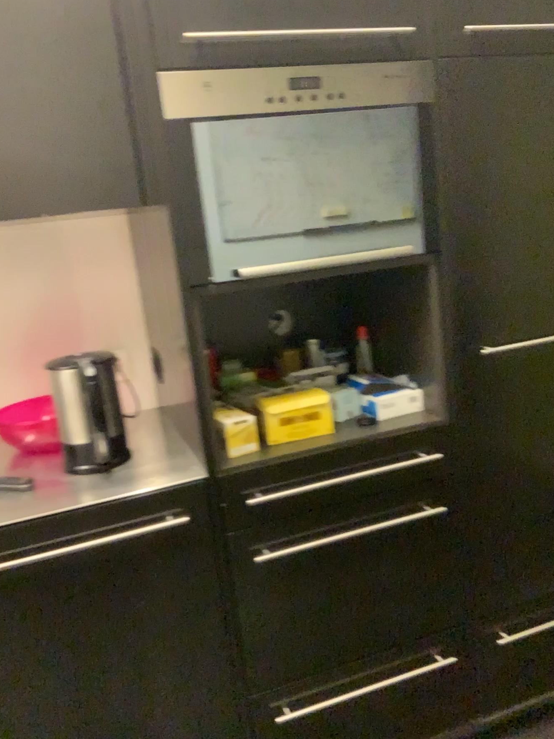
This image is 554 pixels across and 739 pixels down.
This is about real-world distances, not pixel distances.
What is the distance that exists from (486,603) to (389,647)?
0.29 metres

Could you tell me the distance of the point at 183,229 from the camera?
4.19 feet

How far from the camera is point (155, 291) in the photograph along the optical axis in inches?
65.1

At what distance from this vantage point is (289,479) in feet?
4.58

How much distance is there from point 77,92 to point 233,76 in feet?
1.20

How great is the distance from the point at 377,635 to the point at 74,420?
849 mm

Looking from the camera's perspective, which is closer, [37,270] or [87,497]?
[87,497]

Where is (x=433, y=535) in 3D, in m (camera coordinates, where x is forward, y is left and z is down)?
(1.55, -0.36, 0.38)

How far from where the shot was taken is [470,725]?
1.71 meters

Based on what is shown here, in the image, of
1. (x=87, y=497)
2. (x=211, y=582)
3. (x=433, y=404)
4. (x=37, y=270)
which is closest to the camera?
(x=87, y=497)

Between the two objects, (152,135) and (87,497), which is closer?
(87,497)

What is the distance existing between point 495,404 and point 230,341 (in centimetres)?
73

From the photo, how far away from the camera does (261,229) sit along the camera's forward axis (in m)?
1.31

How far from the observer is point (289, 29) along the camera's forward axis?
4.02 feet

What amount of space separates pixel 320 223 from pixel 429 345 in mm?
418

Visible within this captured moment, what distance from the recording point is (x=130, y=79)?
1.40m

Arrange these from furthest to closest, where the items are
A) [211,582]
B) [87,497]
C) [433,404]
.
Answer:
[433,404]
[211,582]
[87,497]

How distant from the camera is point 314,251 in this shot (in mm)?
1339

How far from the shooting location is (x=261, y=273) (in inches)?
51.0

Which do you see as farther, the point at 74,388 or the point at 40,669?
the point at 74,388

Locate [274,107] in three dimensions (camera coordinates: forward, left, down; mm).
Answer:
(1256, 5, -494)

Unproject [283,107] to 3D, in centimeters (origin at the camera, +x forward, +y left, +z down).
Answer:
(126, -1, -50)

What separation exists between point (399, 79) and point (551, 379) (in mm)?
734
